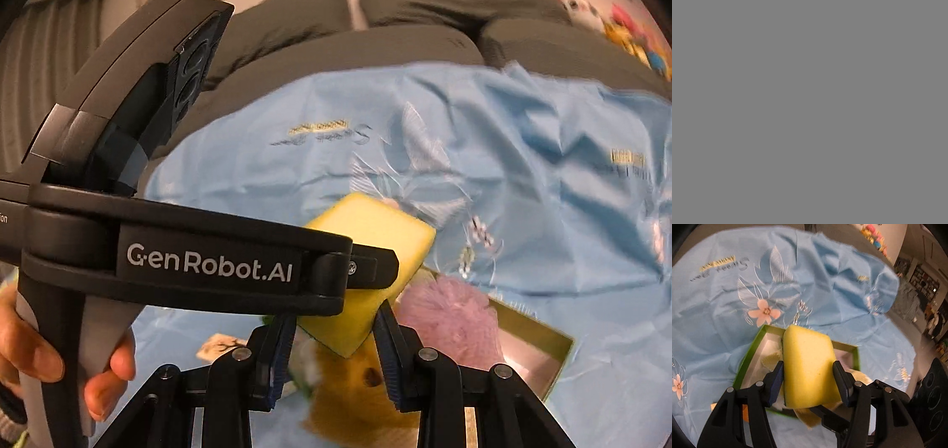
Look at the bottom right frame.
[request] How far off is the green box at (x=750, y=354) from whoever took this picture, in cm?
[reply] Close to 22.0 cm.
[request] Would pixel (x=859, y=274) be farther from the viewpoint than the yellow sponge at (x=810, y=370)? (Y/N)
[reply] Y
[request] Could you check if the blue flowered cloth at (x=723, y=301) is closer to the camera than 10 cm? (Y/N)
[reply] N
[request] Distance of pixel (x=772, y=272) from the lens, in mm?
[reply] Looks like 206 mm.
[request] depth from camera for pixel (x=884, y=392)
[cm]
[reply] 6.1 cm or so.
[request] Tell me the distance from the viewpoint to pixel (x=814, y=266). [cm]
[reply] Somewhere near 25.1 cm.
